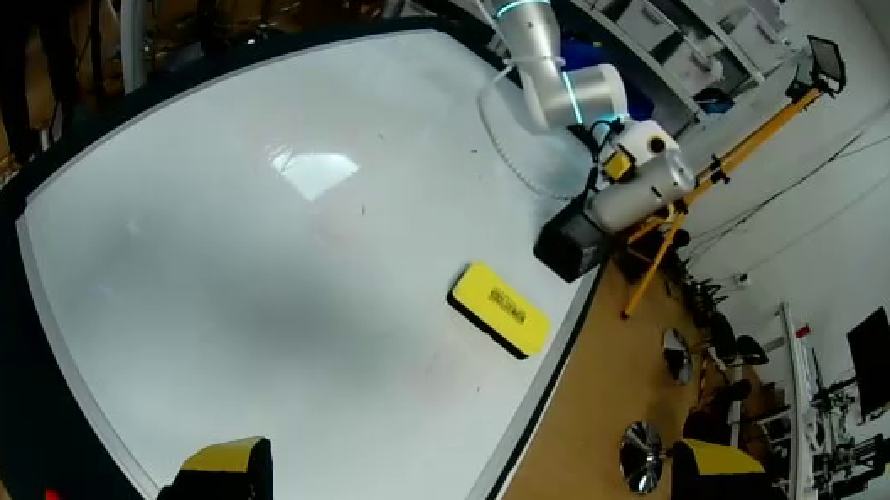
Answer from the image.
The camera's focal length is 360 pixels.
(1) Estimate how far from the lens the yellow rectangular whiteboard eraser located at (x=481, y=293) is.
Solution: 35.7 centimetres
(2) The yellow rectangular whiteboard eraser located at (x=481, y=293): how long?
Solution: 11.1 centimetres
